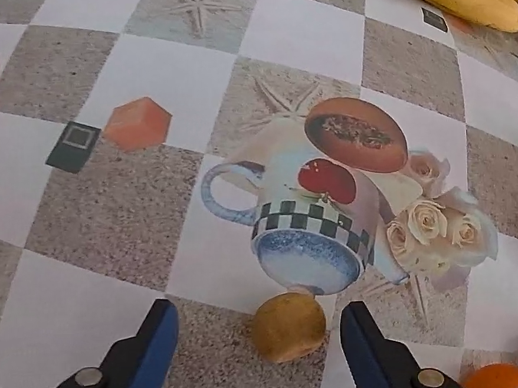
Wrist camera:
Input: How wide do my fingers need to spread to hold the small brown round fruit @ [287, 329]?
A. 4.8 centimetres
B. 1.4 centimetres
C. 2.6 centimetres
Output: C
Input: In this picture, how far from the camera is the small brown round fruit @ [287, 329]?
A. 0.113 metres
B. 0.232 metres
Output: A
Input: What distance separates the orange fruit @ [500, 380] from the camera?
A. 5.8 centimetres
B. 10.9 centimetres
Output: B
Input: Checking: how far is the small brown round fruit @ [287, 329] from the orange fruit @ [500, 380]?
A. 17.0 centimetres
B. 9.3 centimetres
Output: B
